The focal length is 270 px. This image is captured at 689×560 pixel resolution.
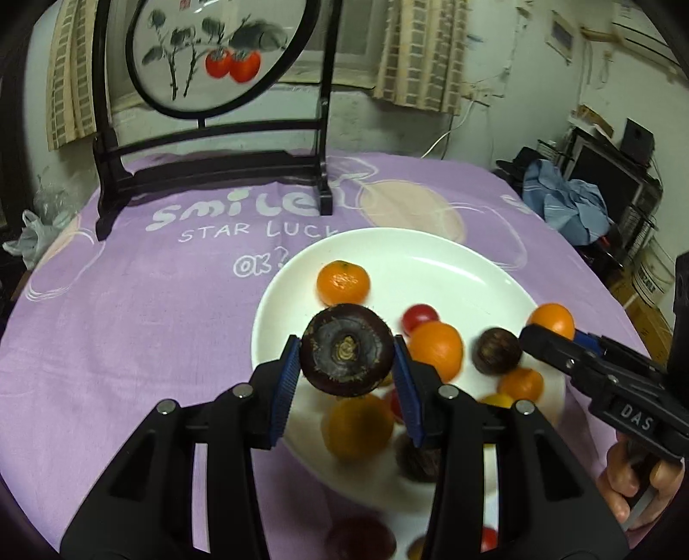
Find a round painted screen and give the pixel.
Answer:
(215, 51)

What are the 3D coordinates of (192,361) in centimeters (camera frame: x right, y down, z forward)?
(-11.6, 6.8, 17.1)

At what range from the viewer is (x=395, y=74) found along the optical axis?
2.130ft

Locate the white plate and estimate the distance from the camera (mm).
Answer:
[388,253], 265 mm

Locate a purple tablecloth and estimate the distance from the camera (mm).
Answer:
[128, 301], 193 mm

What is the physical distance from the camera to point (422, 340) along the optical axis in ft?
0.53

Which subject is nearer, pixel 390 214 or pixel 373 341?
pixel 373 341

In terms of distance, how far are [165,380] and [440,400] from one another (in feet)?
0.62

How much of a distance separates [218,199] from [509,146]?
1366 mm

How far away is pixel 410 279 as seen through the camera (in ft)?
0.84

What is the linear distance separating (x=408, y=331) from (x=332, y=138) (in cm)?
93.0

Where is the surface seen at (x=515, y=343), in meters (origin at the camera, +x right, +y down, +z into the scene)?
(0.138, 0.057, 0.176)

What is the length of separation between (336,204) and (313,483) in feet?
1.07

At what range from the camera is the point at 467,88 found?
0.84m

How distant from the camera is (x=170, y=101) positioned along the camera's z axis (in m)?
0.25

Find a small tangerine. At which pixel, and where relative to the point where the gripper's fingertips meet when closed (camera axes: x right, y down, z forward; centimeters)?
[343,283], offset (0.0, -2.7, 7.3)

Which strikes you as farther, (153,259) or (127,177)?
(127,177)

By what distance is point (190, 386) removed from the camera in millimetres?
156

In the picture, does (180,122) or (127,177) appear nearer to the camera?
(127,177)

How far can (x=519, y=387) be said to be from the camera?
14.8cm

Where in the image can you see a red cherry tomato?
[420,318]

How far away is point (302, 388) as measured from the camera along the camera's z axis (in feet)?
0.54

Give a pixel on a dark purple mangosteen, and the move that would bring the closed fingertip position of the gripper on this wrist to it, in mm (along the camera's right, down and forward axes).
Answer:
(347, 349), offset (1, -3, -22)
